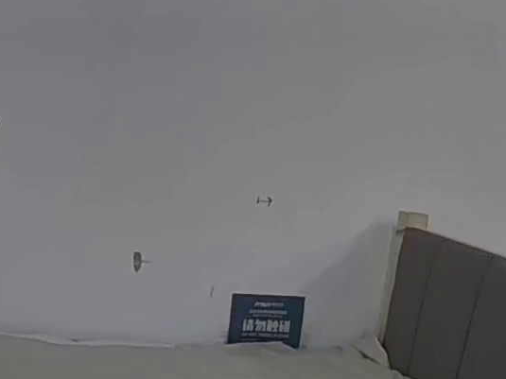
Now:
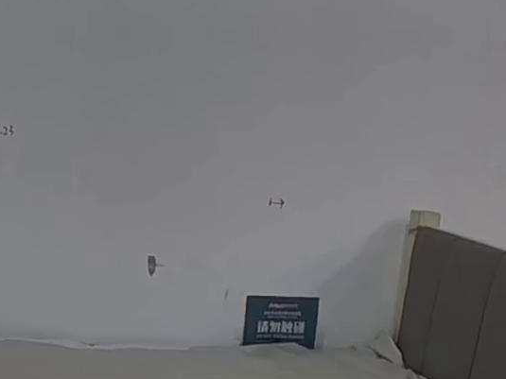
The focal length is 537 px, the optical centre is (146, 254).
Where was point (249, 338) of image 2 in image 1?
[234, 337]
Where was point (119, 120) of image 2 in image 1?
[108, 114]
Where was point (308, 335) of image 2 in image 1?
[294, 335]
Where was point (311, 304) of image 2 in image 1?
[297, 303]
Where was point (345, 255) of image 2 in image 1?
[333, 255]
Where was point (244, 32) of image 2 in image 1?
[236, 29]
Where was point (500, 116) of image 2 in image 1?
[489, 121]
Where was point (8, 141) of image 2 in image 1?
out of view
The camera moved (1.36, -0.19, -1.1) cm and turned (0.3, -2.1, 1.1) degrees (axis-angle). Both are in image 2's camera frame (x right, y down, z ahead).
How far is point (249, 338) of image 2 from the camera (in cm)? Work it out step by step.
In image 1: (234, 337)
Lens distortion: small
Without the rotation = (234, 337) rotated by (-0.3, 2.1, -1.1) degrees = (256, 339)
Parallax in x = 256 - 249 = 7 px, too small to triangulate
Estimated depth ~ 123.4 cm
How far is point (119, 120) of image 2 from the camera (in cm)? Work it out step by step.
In image 1: (108, 114)
Lens distortion: small
Without the rotation = (108, 114) rotated by (-0.3, 2.1, -1.1) degrees = (125, 118)
Parallax in x = 125 - 119 = 6 px, too small to triangulate
Estimated depth ~ 113.8 cm
